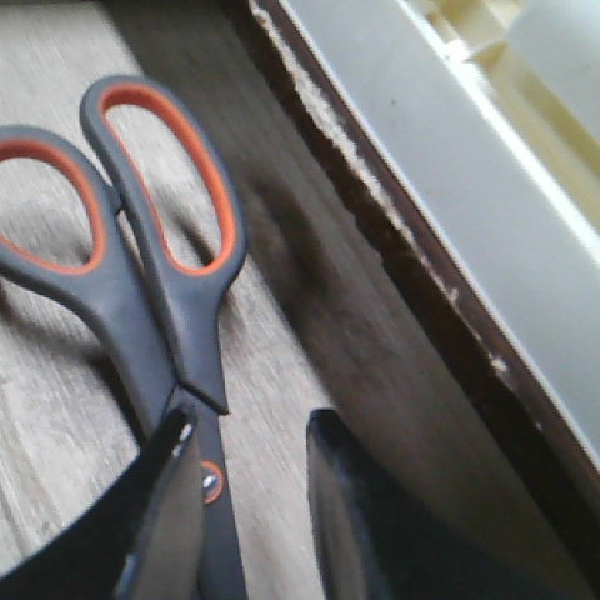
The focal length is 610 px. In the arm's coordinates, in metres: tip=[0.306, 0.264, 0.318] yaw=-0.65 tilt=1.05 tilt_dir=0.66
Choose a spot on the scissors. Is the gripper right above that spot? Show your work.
Scissors: pixel (150, 318)
Spot straight below the gripper: (156, 545)
Gap right in the picture ≈ -0.017 m
Gap up in the picture ≈ 0.046 m
Picture right, in the arm's axes = (cos(yaw), sin(yaw)) = (cos(-0.65), sin(-0.65)) = (0.796, -0.605)
Picture up, in the arm's axes = (-sin(yaw), cos(yaw)) = (0.605, 0.796)
Move = gap right × picture right + gap up × picture up = -0.017 × (0.796, -0.605) + 0.046 × (0.605, 0.796) = (0.014, 0.047) m
Target = tip + move = (0.306, 0.264) + (0.014, 0.047) = (0.320, 0.311) m
Length of the move = √(0.014² + 0.047²) = 0.049 m
Lined up (within 0.02 m)? 0.049 ≥ 0.02, so no
